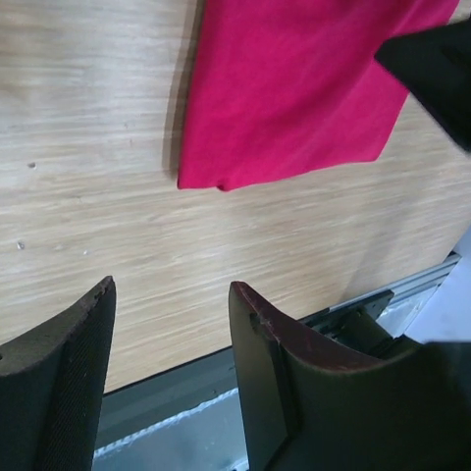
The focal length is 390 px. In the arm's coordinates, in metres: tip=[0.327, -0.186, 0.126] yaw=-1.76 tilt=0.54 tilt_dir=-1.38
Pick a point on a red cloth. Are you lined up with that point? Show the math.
Red cloth: pixel (292, 98)
Spot straight below the gripper: (81, 162)
Offset right in the image ≈ 0.140 m
Offset up in the image ≈ 0.021 m
Image right, in the arm's axes = (cos(yaw), sin(yaw)) = (cos(-1.76), sin(-1.76)) = (-0.188, -0.982)
Image up, in the arm's axes = (-sin(yaw), cos(yaw)) = (0.982, -0.188)
Move = offset right × image right + offset up × image up = 0.140 × (-0.188, -0.982) + 0.021 × (0.982, -0.188) = (-0.006, -0.141) m
Target = tip + move = (0.327, -0.186) + (-0.006, -0.141) = (0.321, -0.327) m
Distance to move = √((-0.006)² + (-0.141)²) = 0.141 m
Lined up (within 0.02 m)? 0.141 ≥ 0.02, so no
